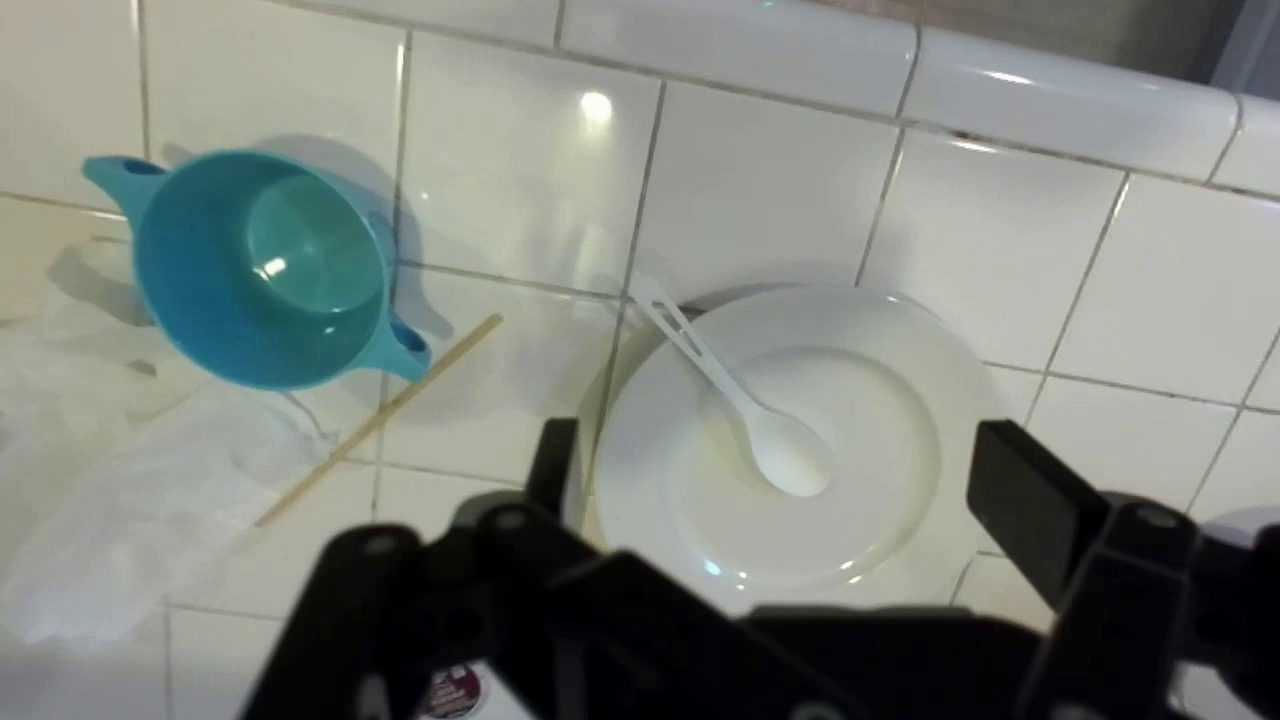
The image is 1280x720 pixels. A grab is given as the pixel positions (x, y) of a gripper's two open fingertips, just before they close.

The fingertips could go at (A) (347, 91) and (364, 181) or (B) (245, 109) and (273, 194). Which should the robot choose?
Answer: B

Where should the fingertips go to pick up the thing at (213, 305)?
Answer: [[295, 304], [322, 406]]

